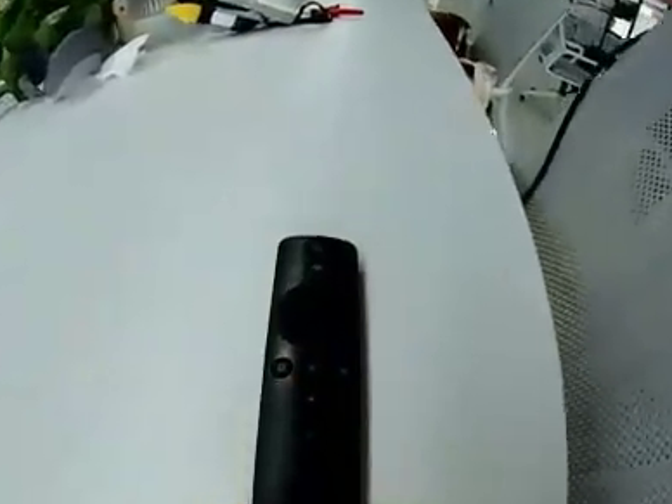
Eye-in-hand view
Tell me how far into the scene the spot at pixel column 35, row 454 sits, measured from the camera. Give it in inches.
About 4.0 inches.
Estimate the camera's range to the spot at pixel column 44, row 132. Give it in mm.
Approximately 295 millimetres.
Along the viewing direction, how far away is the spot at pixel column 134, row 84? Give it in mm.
That's 349 millimetres.
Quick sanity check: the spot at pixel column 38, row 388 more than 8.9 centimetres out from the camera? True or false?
True
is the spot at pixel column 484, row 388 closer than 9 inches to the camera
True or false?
True
